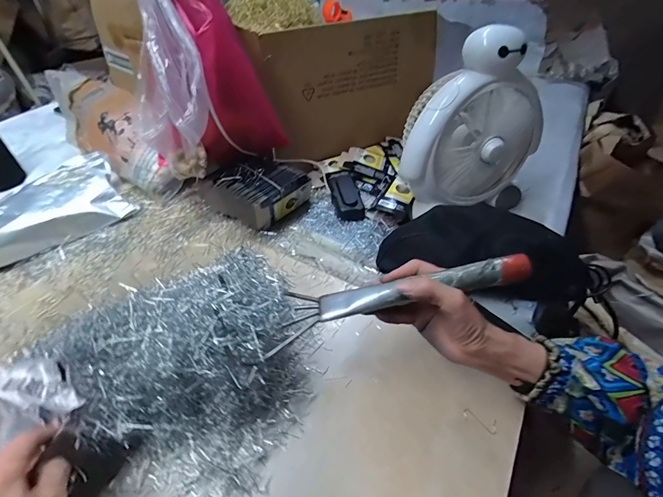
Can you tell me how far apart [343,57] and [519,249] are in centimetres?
44.7

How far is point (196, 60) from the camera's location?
434 mm

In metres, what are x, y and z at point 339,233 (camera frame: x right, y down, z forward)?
(0.013, -0.025, 0.588)

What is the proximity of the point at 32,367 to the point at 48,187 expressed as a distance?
374mm

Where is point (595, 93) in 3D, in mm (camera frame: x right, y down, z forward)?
(770, -453, 1029)

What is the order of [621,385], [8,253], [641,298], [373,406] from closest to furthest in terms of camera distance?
[621,385]
[373,406]
[8,253]
[641,298]

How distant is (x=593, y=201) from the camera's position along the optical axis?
2.601ft

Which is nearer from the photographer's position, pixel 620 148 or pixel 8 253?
pixel 8 253

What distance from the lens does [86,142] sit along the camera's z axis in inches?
27.15

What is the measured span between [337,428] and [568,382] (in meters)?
0.236

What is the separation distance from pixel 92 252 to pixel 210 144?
257 mm

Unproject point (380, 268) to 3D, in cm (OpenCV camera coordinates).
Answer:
(7.4, 3.0, 53.4)

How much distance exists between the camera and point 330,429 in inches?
15.04

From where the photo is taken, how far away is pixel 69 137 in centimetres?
77.7

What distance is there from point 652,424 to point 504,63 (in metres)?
0.452

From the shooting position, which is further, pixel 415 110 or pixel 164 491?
pixel 415 110

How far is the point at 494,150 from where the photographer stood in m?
0.539

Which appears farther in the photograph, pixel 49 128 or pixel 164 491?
pixel 49 128

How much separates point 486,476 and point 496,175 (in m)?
0.465

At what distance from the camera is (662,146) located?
0.815 m

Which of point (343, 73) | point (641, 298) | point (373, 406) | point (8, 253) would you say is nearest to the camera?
point (373, 406)

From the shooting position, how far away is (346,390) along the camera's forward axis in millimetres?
411

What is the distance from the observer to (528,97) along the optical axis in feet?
1.697
